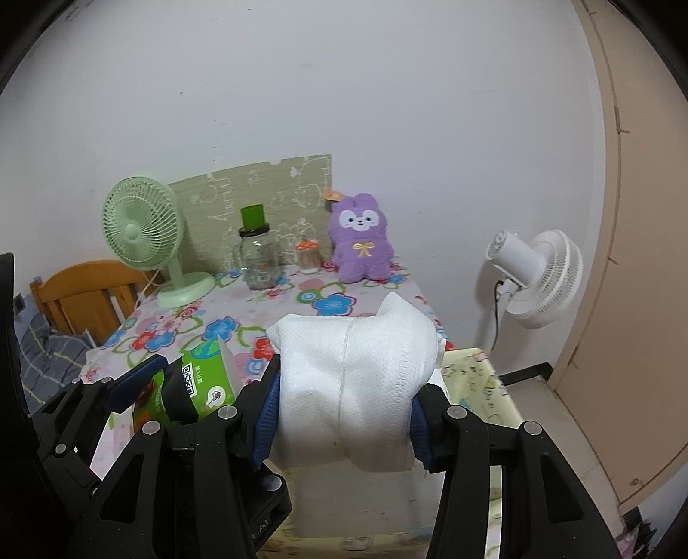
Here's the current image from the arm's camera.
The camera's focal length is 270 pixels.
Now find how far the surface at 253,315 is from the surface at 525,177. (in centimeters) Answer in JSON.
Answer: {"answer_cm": 84.8}
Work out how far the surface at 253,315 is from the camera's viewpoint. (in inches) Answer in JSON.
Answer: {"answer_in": 19.5}
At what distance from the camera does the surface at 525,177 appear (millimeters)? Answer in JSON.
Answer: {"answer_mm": 614}
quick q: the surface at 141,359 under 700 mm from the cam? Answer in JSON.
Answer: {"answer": true}
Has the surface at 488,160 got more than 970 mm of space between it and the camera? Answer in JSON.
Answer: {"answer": false}
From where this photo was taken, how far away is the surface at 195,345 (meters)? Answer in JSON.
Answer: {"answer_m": 0.416}
